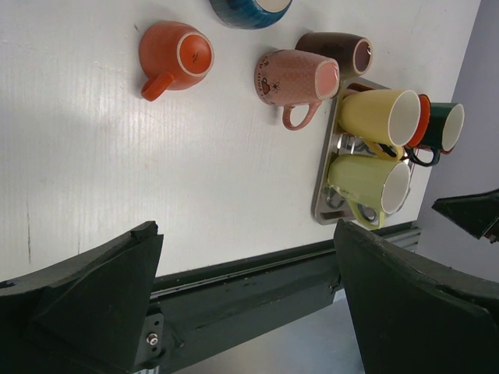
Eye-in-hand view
### Tell me: which way should the gripper move sideways to avoid the yellow mug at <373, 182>, left or right?
left

### On which side of the gripper's jaws does the metal tray at <330, 206> appear in the photo, left or right?
right

